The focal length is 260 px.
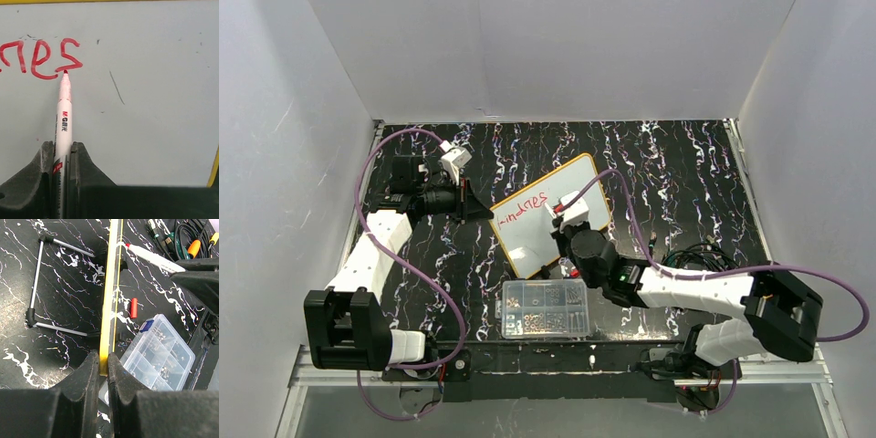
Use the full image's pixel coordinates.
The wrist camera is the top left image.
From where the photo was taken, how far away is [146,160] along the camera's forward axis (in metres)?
0.255

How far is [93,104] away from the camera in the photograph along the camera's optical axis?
0.211m

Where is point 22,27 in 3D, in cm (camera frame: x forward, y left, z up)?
(17.0, 5.8, 5.5)

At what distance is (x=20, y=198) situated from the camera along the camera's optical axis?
0.068 meters

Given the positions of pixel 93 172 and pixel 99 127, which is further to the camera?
pixel 99 127

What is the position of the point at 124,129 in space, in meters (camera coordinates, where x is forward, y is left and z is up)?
(0.231, -0.013, -0.018)

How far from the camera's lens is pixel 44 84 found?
19.1cm

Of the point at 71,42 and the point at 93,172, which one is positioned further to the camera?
the point at 71,42

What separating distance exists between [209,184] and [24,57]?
0.237 meters

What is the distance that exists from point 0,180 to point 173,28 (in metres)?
0.190

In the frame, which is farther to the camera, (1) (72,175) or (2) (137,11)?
(2) (137,11)

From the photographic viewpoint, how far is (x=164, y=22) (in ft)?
0.659

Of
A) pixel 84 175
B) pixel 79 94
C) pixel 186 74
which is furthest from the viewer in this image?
pixel 186 74

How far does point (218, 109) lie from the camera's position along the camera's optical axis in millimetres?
251

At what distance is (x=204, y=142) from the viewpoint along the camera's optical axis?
265 millimetres

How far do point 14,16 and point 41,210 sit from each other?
144 mm

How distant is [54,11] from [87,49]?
35 millimetres

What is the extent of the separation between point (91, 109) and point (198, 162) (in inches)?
5.28

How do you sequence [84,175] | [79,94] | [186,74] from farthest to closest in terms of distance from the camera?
[186,74] → [79,94] → [84,175]

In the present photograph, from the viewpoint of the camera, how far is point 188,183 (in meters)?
0.288

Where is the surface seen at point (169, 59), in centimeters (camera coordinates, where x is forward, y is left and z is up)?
(21.5, -4.7, 4.0)

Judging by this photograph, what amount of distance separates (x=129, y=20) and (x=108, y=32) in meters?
0.018

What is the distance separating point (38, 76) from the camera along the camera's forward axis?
187 millimetres
